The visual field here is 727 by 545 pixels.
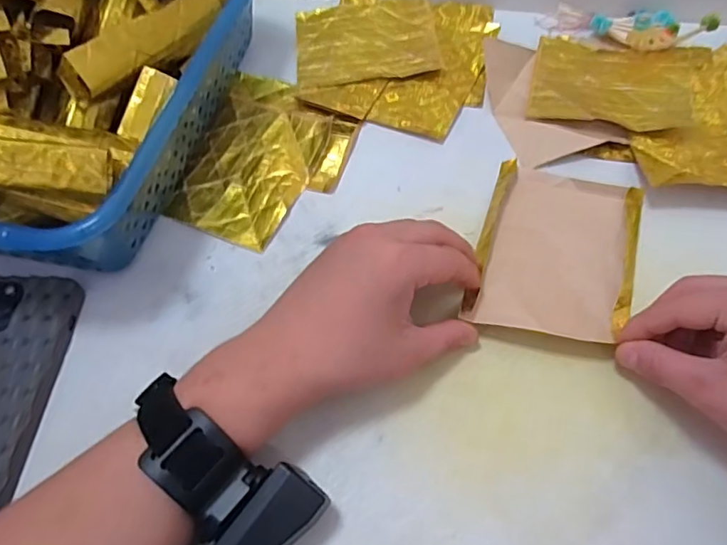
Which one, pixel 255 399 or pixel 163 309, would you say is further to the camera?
pixel 163 309

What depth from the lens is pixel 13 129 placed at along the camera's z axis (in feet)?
1.106

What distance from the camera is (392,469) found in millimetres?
322

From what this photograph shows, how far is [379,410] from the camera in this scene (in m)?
0.339

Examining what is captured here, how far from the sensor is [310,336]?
0.293 m

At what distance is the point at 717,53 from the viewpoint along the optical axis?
1.614ft

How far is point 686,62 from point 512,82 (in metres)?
0.154

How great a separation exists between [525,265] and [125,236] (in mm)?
271

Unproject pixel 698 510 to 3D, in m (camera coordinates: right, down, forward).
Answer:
(0.186, 0.131, 0.300)

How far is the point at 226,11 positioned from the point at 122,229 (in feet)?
0.601

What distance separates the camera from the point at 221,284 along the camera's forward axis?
395mm

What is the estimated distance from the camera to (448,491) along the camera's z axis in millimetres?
313

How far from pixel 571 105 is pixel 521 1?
163 millimetres

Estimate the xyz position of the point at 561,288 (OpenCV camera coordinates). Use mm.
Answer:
(133, 10, 366)

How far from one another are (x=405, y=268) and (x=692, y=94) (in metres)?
0.334

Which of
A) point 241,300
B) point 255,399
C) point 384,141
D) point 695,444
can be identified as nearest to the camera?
point 255,399

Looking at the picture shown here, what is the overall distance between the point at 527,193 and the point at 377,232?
0.168 meters

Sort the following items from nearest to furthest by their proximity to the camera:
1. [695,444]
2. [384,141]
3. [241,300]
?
[695,444] < [241,300] < [384,141]

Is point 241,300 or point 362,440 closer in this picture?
point 362,440

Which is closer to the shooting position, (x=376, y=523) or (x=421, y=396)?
(x=376, y=523)

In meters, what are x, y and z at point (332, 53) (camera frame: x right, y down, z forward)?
(-0.027, -0.204, 0.510)

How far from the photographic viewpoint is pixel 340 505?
0.315m

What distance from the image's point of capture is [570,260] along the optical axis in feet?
1.242
